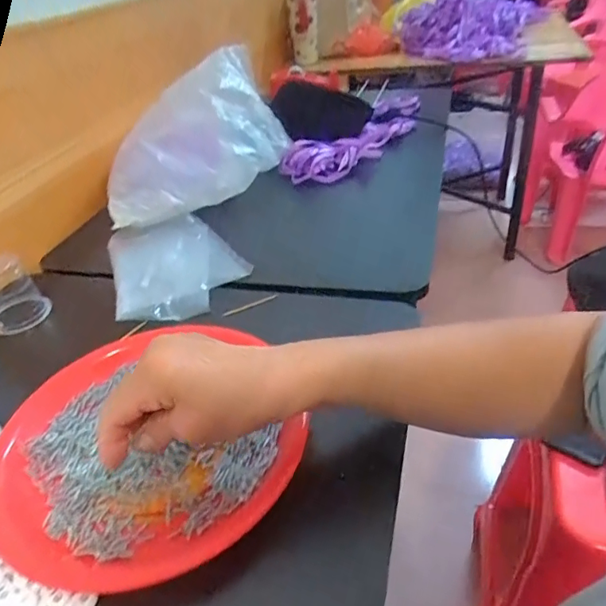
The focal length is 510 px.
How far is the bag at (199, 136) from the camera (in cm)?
70.8
